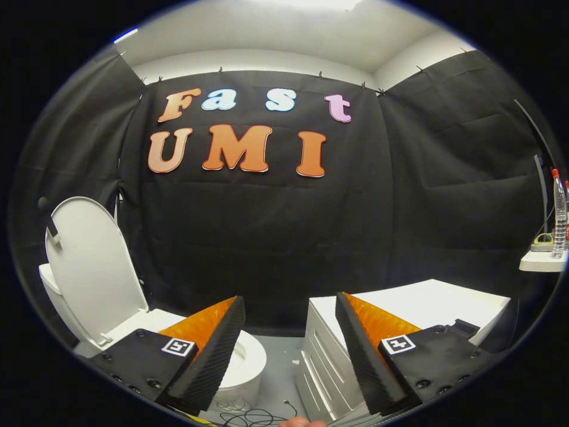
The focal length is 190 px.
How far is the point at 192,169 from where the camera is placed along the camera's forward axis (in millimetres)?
1053

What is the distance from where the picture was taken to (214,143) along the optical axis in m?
1.053

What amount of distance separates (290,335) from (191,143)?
156.3 centimetres

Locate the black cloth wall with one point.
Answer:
[263,237]

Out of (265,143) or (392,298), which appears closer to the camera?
(392,298)

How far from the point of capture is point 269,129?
1.075 metres

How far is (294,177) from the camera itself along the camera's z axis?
108.6 cm

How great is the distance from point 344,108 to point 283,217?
3.186ft

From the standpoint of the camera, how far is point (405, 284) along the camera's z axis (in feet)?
3.098

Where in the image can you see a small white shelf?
[541,263]

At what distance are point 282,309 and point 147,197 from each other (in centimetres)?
121.8

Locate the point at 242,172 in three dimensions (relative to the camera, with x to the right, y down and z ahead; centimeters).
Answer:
(-24.1, -26.9, 106.5)

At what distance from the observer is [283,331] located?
3.528 feet

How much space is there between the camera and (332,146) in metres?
1.108

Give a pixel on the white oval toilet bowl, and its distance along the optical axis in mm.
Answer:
(248, 359), 374 mm

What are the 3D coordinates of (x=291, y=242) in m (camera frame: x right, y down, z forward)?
(0.041, 0.190, 1.087)

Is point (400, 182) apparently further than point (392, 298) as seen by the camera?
Yes

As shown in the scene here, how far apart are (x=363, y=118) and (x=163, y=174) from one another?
4.620 feet

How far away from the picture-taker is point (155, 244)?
1.079 metres
